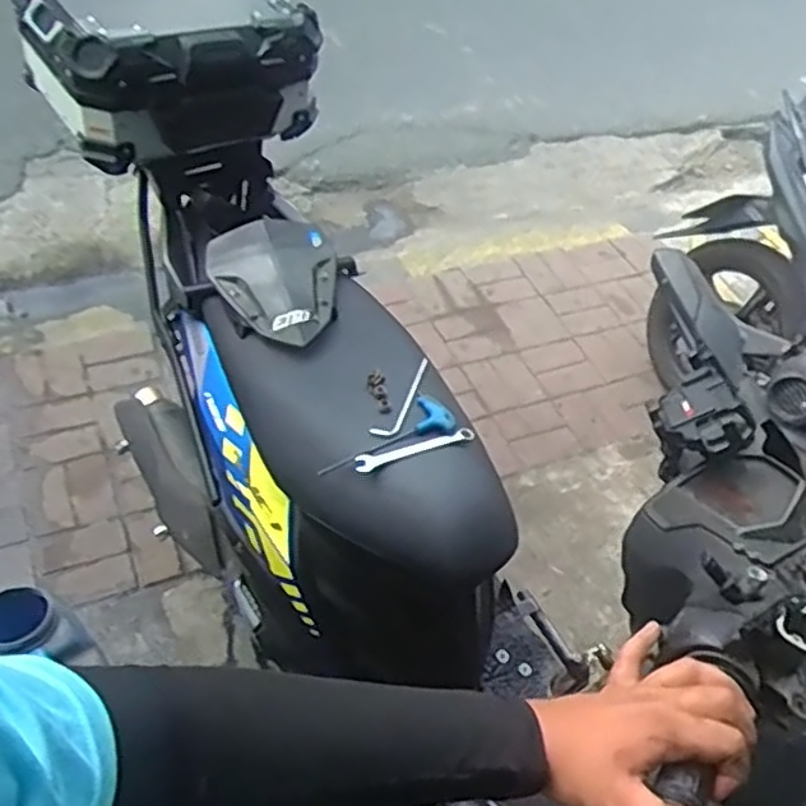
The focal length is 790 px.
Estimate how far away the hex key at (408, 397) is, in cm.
118.2
